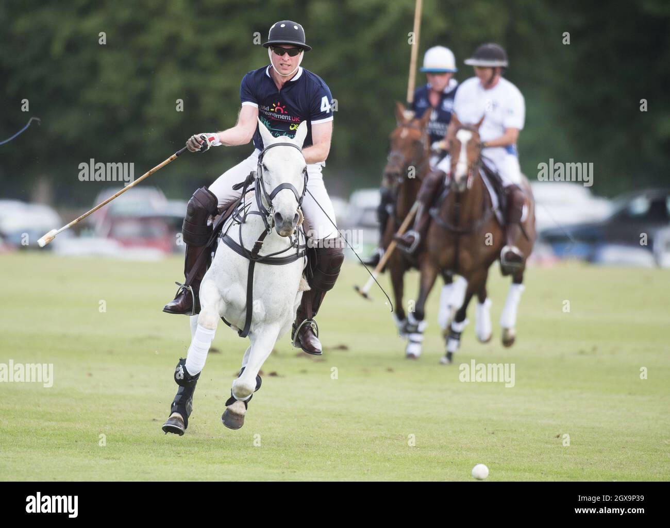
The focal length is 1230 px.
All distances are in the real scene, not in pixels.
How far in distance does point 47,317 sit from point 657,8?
86.0 ft

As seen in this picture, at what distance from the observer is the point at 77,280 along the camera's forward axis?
2458 cm

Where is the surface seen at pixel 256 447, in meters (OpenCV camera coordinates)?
(-0.56, 1.31, 8.73)

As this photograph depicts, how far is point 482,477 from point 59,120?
37757 mm

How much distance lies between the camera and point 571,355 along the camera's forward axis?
15.6 m

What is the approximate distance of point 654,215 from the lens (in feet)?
113

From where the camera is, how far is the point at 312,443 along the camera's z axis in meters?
8.97

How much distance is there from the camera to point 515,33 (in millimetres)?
43062

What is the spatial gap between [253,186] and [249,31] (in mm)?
32002

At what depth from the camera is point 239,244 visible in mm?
8672

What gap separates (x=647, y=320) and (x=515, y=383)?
7.74 metres

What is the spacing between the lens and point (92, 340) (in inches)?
612

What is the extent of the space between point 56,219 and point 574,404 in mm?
33196

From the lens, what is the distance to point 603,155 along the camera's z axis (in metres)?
41.9

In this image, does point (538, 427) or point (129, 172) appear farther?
point (129, 172)

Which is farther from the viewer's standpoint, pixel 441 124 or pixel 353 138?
pixel 353 138

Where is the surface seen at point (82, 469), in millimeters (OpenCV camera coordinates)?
(-1585, 1286, 7695)

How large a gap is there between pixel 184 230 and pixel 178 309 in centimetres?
64

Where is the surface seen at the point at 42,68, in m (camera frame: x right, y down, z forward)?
(-10.12, -6.77, 42.41)

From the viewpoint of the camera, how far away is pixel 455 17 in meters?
41.1

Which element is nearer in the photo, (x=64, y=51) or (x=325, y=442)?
(x=325, y=442)

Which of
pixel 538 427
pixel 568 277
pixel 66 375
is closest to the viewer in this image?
pixel 538 427

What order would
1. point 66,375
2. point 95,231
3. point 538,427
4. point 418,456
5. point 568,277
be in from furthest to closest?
point 95,231 → point 568,277 → point 66,375 → point 538,427 → point 418,456
